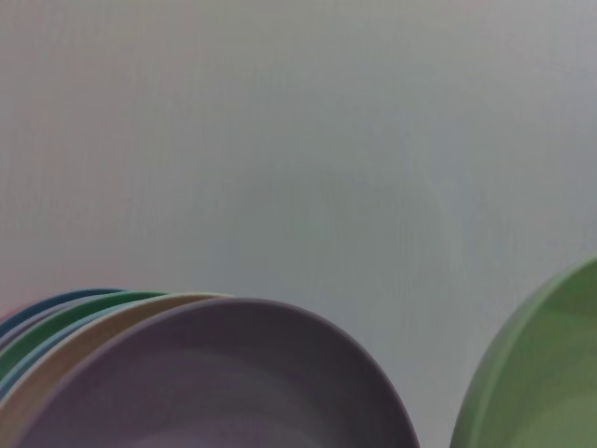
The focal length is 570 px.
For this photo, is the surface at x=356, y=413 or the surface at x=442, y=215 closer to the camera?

surface at x=356, y=413

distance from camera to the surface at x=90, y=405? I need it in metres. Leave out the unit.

0.203

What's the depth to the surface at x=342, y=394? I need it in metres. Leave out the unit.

0.264

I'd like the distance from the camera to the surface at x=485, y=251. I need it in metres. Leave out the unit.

0.539

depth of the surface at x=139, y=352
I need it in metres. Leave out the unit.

0.212

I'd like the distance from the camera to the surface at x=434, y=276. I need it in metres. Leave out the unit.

0.517

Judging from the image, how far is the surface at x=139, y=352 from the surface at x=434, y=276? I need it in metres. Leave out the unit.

0.357

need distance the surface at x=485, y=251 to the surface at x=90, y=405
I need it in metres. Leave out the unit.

0.423

